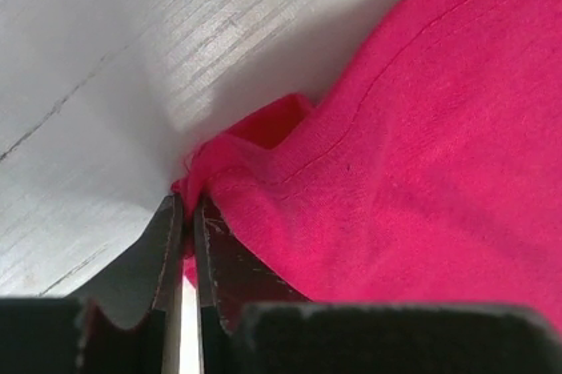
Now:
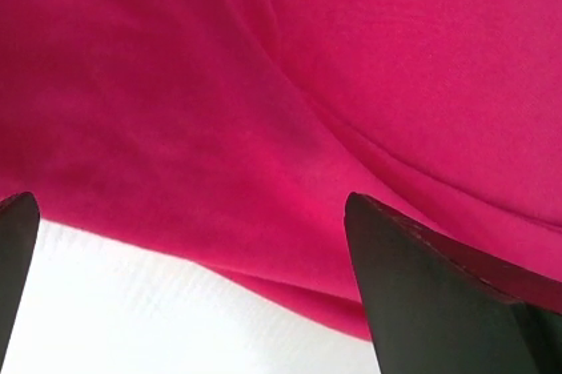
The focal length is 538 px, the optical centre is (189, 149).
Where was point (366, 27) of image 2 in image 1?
out of view
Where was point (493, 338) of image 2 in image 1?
on the gripper
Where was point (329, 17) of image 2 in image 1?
out of view
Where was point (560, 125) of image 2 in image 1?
out of view
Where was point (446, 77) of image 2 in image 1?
out of view
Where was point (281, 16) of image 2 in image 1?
out of view
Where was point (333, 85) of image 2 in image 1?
out of view
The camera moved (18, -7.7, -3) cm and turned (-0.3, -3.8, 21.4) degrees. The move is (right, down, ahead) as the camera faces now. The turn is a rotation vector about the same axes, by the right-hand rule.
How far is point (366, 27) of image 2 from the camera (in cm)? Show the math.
Same point in image 1: out of view, so can't triangulate
Depth ~ 19.2 cm
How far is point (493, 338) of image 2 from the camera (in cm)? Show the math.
Same point in image 1: it moves with the camera, so can't triangulate
Depth ~ 7.8 cm
